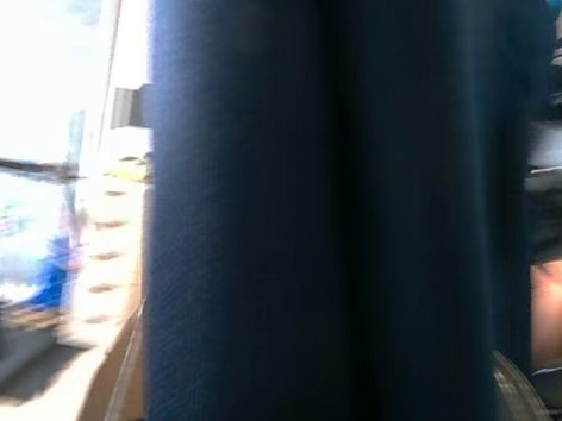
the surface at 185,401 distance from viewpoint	0.057 metres
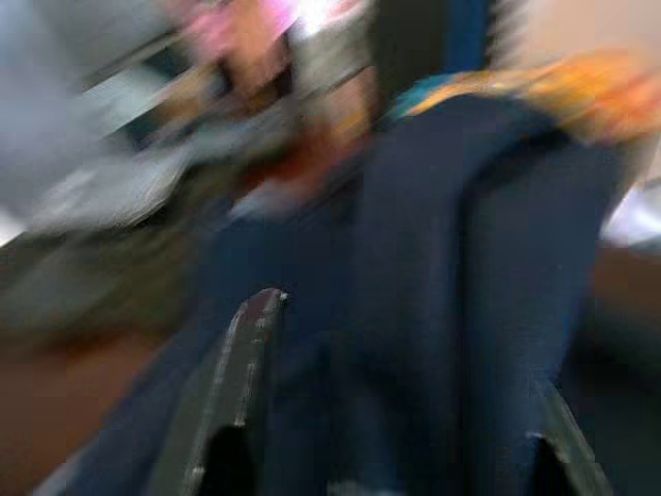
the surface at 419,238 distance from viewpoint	0.084 metres
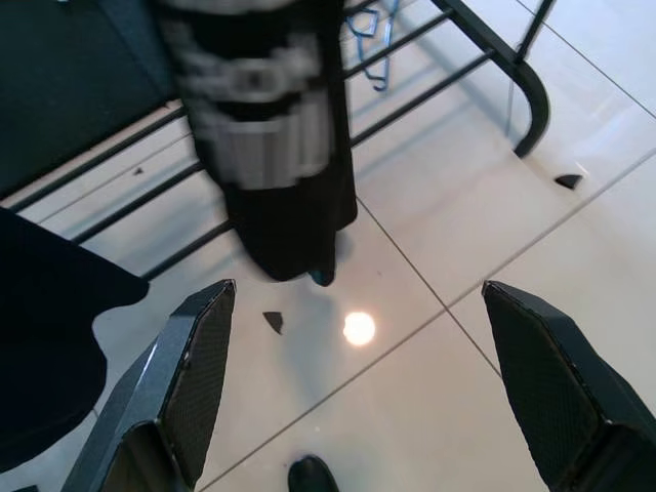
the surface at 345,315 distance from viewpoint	0.682 metres
